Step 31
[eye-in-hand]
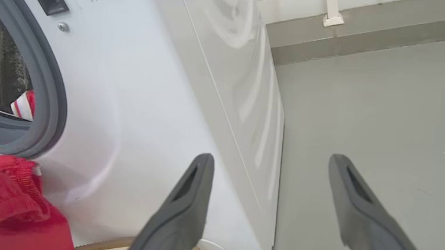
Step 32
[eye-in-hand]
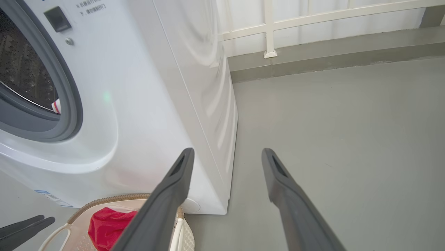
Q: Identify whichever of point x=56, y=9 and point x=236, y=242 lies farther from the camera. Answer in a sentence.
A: As for point x=56, y=9 and point x=236, y=242, the farther away is point x=236, y=242.
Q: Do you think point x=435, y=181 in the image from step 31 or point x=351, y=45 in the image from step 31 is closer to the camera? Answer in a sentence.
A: When point x=435, y=181 in the image from step 31 and point x=351, y=45 in the image from step 31 are compared by distance to the camera, the closer is point x=435, y=181 in the image from step 31.
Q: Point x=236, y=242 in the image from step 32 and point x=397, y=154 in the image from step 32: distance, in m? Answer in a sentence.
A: Point x=236, y=242 in the image from step 32 and point x=397, y=154 in the image from step 32 sit about 0.438 m from each other.
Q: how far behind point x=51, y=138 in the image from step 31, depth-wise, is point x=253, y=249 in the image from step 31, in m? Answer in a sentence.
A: The extra depth of point x=253, y=249 in the image from step 31 over point x=51, y=138 in the image from step 31 is 0.054 m.
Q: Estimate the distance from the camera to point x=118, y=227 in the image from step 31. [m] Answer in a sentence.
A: From where the picture was taken, point x=118, y=227 in the image from step 31 is about 0.429 m away.
